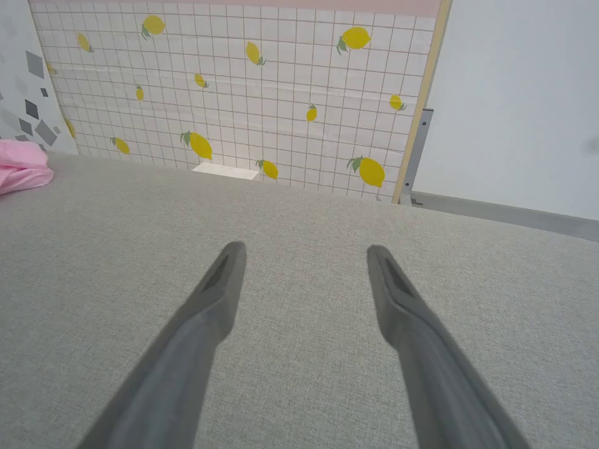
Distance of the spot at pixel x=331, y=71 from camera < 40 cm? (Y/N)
N
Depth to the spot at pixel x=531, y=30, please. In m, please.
about 0.814 m
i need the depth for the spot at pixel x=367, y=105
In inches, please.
about 33.8 in
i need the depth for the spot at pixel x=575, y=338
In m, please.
about 0.278 m
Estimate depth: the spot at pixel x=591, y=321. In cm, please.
about 29.7 cm
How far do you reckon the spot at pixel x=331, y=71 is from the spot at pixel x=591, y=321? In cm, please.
about 77.0 cm
